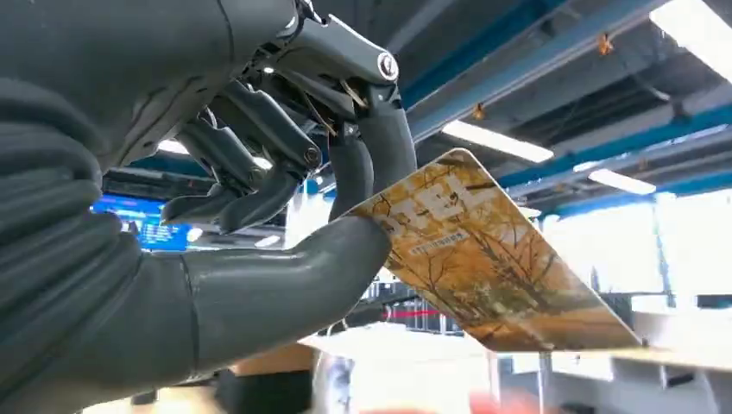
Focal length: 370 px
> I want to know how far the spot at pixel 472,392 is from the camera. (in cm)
49.0 cm.
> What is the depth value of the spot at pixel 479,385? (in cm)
49.6 cm.
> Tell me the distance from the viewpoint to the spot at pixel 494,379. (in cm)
50.7 cm.
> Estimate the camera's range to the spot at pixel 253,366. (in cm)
102.6 cm.
